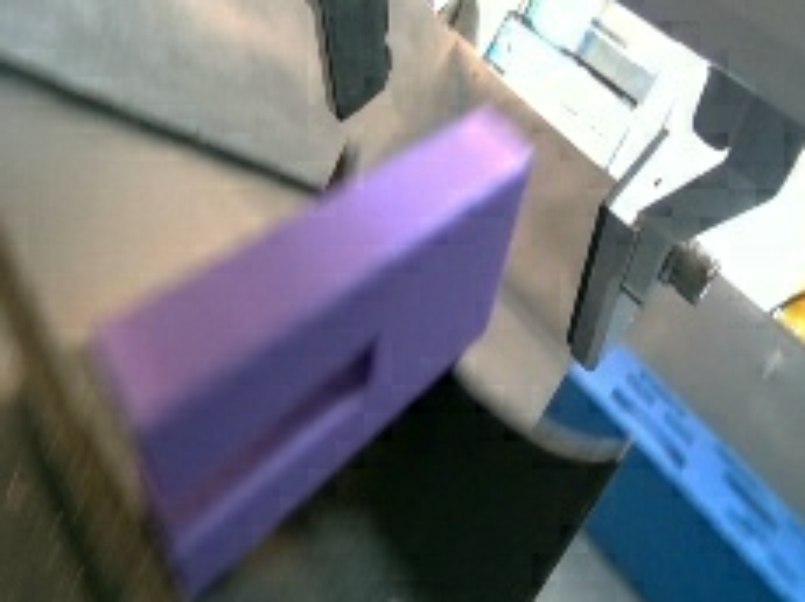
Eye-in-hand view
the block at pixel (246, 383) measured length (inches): 4
